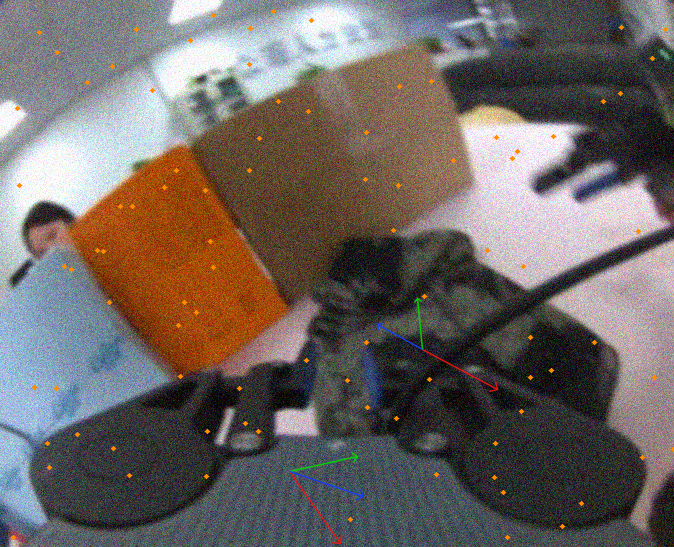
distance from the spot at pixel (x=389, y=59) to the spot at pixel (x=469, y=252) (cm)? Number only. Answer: 31.4
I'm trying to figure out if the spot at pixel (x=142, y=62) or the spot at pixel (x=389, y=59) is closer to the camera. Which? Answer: spot at pixel (x=389, y=59)
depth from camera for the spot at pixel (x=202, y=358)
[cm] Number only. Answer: 42.7
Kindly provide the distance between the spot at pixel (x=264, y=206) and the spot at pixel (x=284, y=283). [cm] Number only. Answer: 12.0
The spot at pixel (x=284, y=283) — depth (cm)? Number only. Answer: 45.9
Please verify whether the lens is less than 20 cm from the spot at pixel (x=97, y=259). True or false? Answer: false
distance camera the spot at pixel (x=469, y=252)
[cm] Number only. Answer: 33.8
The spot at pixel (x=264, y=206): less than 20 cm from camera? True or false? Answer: false
